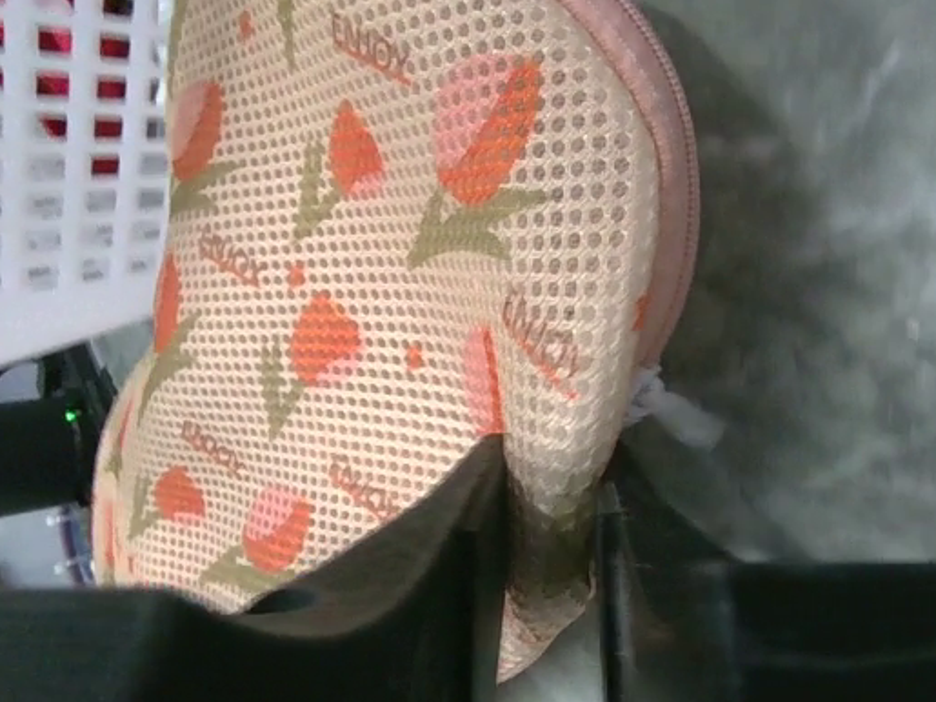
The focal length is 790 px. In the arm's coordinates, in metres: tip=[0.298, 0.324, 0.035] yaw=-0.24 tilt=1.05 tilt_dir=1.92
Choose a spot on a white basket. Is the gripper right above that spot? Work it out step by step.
White basket: at (6, 240)
Going straight down, the gripper lands at: (640, 439)
Gap right in the picture ~ -0.131 m
Gap up in the picture ~ 0.045 m
Picture right, in the arm's axes = (cos(yaw), sin(yaw)) = (cos(-0.24), sin(-0.24)) = (0.971, -0.238)
Picture up, in the arm's axes = (-sin(yaw), cos(yaw)) = (0.238, 0.971)
Move = gap right * picture right + gap up * picture up = -0.131 * (0.971, -0.238) + 0.045 * (0.238, 0.971) = (-0.116, 0.075) m
New position = tip + move = (0.298, 0.324) + (-0.116, 0.075) = (0.182, 0.399) m
Distance to move = sqrt((-0.116)**2 + 0.075**2) = 0.138 m
Lined up (within 0.02 m)? 0.138 >= 0.02, so no
